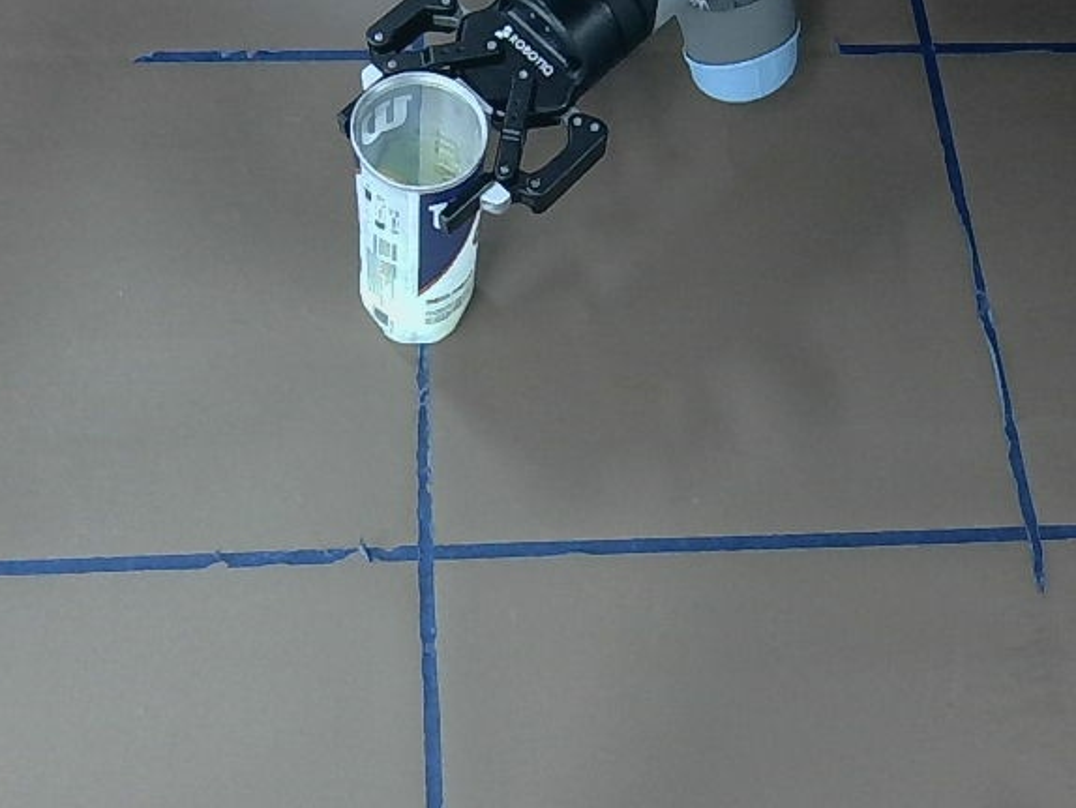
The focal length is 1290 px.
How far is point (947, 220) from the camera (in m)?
0.96
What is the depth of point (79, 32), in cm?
98.7
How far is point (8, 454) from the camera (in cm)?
84.6
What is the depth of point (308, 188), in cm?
94.3
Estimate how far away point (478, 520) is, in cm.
84.2
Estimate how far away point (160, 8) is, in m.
1.00
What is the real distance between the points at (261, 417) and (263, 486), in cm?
5.1
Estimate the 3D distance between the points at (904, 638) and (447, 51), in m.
0.46
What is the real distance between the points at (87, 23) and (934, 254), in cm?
66.2
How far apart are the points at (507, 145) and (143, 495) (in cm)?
33.5
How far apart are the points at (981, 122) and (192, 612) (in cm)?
68.4
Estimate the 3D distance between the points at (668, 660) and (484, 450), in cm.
18.1
